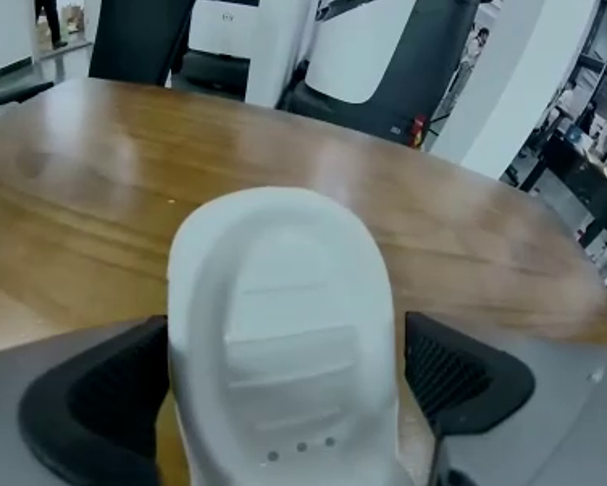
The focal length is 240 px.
farthest of the surface at (x=396, y=192) and the white machine located at (x=381, y=34) = white machine located at (x=381, y=34)
camera depth of the surface at (x=354, y=398) (centimeters) = 10.0
more distant: the surface at (x=170, y=171) or the surface at (x=491, y=210) = surface at (x=491, y=210)
distance from camera to the surface at (x=239, y=212) (centimeters) = 9.4
larger camera distance the surface at (x=378, y=149) or the surface at (x=389, y=118) = surface at (x=389, y=118)
